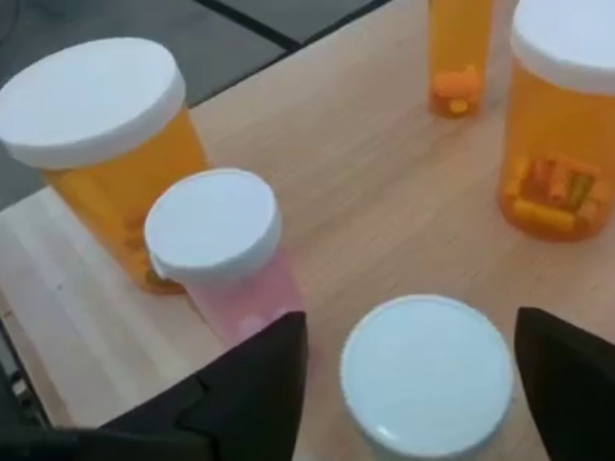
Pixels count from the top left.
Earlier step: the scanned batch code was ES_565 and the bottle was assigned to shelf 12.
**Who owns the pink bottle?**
Can't tell from the photo.

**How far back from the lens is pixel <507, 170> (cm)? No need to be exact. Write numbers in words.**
fifteen centimetres

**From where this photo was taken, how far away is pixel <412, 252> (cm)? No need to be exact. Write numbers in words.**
sixteen centimetres

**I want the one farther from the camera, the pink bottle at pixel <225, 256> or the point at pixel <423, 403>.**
the pink bottle

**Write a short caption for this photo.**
Black gripper fingers reach around a white-capped container among pill bottles on a wooden surface.

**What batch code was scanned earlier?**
The scanned batch code was ES_565.

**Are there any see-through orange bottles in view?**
Yes, there are.

